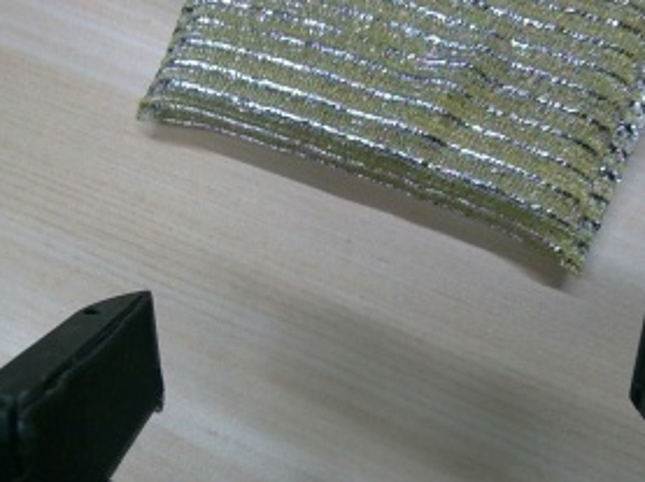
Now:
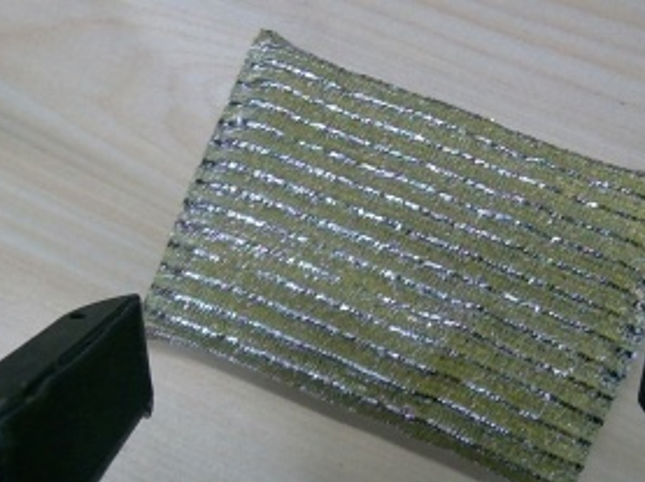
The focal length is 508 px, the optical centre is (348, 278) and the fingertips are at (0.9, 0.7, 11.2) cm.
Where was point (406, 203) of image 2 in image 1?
out of view
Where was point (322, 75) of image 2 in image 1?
out of view
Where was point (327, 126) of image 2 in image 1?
out of view
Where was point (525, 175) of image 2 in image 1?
out of view
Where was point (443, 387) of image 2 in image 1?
[450, 129]
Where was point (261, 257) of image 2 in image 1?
[266, 19]
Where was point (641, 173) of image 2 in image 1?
out of view
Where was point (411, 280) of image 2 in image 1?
[416, 29]
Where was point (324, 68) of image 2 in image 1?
out of view
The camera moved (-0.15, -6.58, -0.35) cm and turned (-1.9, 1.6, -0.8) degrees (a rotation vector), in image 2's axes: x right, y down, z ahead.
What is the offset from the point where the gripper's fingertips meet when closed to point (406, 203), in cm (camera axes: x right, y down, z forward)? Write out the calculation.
In image 1: out of view, so can't triangulate
Depth by eye: about 13.0 cm
Right of the camera = (x - centre x) * depth / focal length = (406 - 348) * 13.0 / 508 = 1.5 cm
Down from the camera = (y - centre y) * depth / focal length = (203 - 278) * 13.0 / 508 = -1.9 cm
Offset = (right, down, depth) - fingertips = (1.5, -1.9, 13.0) - (0.9, 0.7, 11.2) = (0.6, -2.6, 1.8) cm
Would the fingertips close on that exact spot? no
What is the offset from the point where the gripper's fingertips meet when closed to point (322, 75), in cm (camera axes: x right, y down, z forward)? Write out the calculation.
In image 1: out of view, so can't triangulate
Depth by eye: about 13.8 cm
Right of the camera = (x - centre x) * depth / focal length = (322 - 348) * 13.8 / 508 = -0.7 cm
Down from the camera = (y - centre y) * depth / focal length = (75 - 278) * 13.8 / 508 = -5.5 cm
Offset = (right, down, depth) - fingertips = (-0.7, -5.5, 13.8) - (0.9, 0.7, 11.2) = (-1.6, -6.2, 2.6) cm
Would the fingertips close on that exact spot? no
